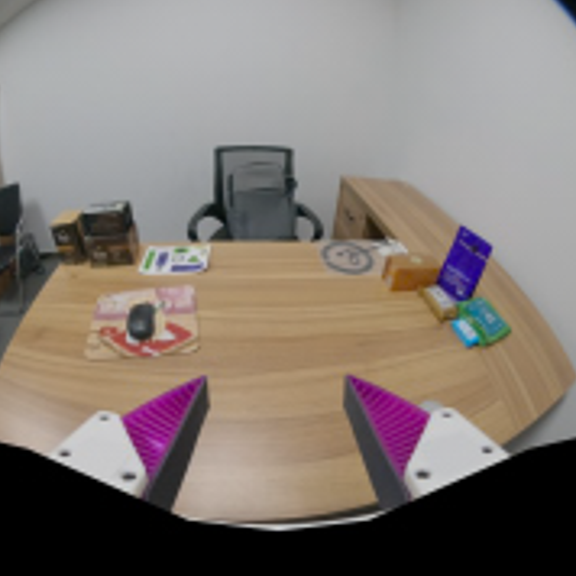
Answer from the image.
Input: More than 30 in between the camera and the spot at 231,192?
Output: yes
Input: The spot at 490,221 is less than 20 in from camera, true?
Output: no
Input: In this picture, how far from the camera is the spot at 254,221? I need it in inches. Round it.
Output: 52 in
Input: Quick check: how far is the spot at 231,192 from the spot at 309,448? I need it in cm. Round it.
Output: 120 cm
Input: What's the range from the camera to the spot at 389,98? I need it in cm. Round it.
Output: 152 cm
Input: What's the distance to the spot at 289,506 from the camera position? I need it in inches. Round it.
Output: 13 in
